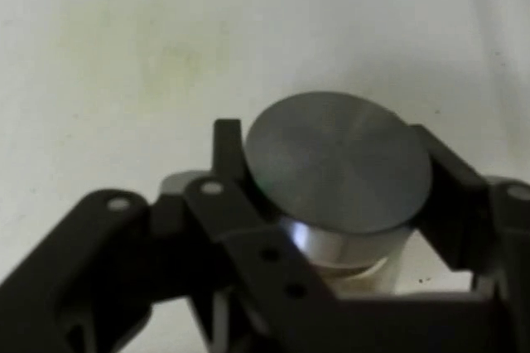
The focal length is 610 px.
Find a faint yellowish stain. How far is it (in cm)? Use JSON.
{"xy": [170, 64], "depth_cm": 19.4}
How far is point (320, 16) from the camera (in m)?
0.191
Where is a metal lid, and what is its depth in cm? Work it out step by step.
Location: (339, 159)
Edge pixels: (295, 95), (397, 250)
Span in pixels = sqrt((397 - 295)^2 + (250 - 95)^2) = 186 px
True span ≈ 4.4 cm
Depth = focal length * true span / span in pixels = 610 * 4.4 / 186 = 14.4 cm
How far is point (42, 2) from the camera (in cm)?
17.8
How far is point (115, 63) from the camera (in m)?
0.191
